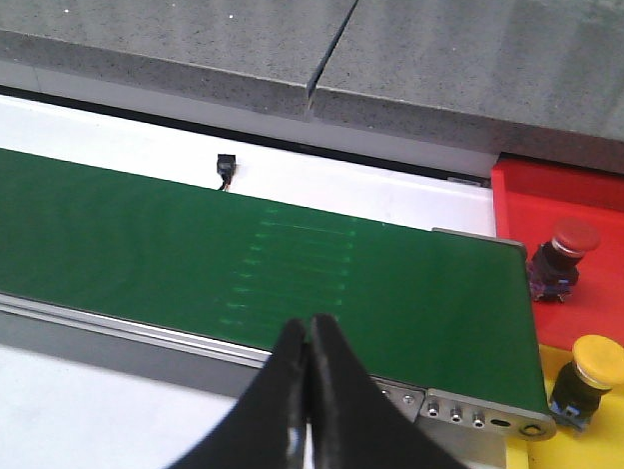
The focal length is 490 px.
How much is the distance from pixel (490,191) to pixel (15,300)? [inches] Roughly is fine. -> 19
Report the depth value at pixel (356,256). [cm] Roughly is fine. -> 39
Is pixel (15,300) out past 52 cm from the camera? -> no
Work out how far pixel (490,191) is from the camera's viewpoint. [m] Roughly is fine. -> 0.58
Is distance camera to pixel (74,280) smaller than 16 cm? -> no
